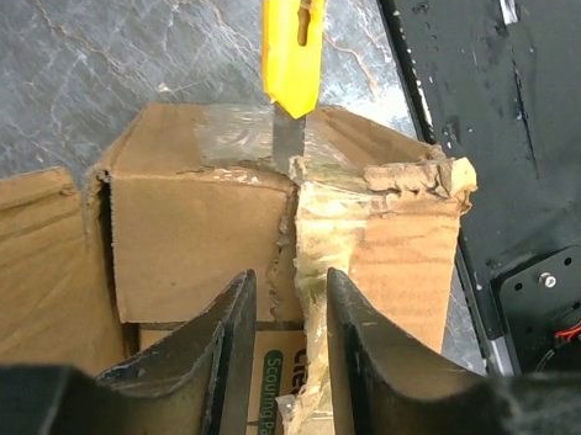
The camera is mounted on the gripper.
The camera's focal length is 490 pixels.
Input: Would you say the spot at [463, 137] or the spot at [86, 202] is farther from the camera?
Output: the spot at [463, 137]
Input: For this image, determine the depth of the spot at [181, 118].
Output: Its depth is about 0.199 metres.
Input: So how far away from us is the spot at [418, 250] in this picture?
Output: The camera is 0.154 metres from the spot at [418, 250].
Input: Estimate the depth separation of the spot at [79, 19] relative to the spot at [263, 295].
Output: Around 0.076 metres deeper.
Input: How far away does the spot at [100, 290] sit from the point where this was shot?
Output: Maybe 0.140 metres.
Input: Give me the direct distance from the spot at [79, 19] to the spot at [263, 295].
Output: It's about 0.172 metres.
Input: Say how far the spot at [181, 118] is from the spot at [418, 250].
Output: approx 0.109 metres
